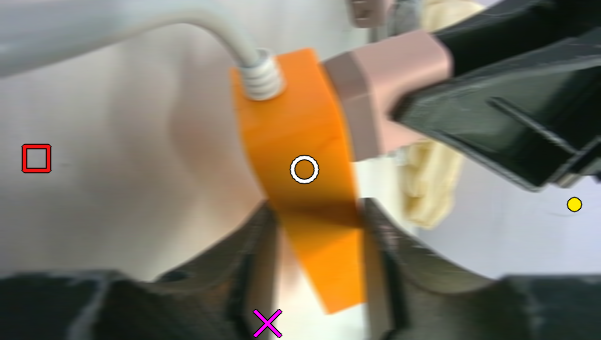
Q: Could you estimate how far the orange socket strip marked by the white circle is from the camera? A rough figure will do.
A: Approx. 4 inches
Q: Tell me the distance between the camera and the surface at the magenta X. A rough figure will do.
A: Approx. 4 inches
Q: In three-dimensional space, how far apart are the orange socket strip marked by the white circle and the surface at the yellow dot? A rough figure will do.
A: Approx. 26 inches
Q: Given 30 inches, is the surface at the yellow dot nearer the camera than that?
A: Yes
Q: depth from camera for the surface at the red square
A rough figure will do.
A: Approx. 4 inches
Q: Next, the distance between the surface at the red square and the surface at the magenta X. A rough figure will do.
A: Approx. 3 inches
